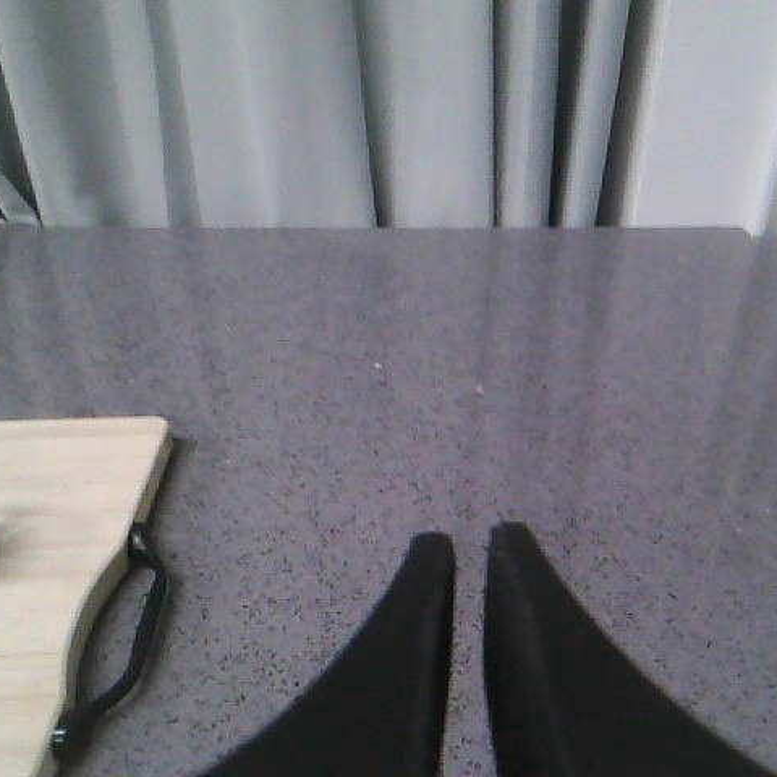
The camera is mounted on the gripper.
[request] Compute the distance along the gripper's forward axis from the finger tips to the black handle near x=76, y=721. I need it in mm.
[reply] Around 132 millimetres.
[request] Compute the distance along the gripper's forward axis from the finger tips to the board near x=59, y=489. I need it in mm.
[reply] Around 248 millimetres.
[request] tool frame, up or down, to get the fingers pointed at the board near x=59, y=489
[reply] Down.
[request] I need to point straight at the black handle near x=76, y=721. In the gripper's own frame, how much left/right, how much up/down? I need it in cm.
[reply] Left by 14.5 centimetres and down by 15.1 centimetres.
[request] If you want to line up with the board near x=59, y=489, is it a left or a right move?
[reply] Left.
